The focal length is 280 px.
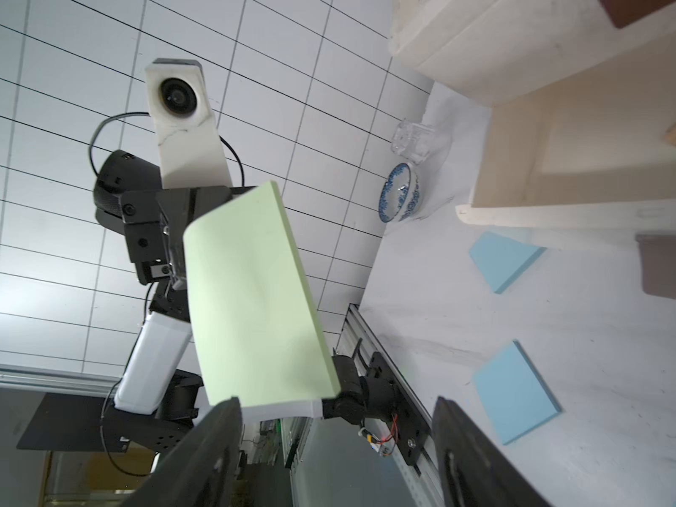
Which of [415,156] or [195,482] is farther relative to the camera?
[415,156]

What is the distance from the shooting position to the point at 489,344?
14.55 inches

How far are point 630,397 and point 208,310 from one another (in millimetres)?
331

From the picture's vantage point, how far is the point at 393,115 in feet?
2.35

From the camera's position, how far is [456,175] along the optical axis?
0.52 metres

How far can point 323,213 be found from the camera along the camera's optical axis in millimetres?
741

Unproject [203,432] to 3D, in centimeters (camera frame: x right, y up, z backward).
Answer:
(-3.6, -4.5, -7.6)

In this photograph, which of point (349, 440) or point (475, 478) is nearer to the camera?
point (475, 478)

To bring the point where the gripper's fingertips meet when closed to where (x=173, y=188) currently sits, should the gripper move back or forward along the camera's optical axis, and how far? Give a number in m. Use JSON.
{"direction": "forward", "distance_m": 0.091}

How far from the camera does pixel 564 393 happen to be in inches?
10.98

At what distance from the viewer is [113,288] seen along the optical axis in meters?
0.64

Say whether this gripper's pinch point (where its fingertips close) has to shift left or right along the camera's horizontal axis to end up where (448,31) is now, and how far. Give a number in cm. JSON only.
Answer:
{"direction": "right", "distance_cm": 6.9}

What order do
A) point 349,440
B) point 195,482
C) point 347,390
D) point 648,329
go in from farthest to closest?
point 349,440, point 347,390, point 648,329, point 195,482

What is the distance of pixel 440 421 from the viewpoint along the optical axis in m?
0.09

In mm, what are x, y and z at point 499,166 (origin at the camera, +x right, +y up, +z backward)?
(141, 71, -250)

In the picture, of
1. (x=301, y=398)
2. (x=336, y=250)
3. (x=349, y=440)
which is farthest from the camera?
(x=336, y=250)

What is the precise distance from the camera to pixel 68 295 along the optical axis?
2.050ft

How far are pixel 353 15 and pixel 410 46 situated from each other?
56.8 cm

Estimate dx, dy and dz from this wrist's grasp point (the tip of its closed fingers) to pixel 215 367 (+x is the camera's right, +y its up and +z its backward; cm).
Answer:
(-5.1, 0.7, -2.2)

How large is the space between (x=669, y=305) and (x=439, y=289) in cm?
27.4

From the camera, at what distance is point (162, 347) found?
355 mm

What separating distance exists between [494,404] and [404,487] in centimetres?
21.7

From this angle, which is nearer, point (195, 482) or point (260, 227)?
point (195, 482)

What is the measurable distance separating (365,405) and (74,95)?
0.77 metres

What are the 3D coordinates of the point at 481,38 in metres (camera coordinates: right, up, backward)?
(0.089, 0.124, -0.175)

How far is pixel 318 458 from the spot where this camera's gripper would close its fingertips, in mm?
816
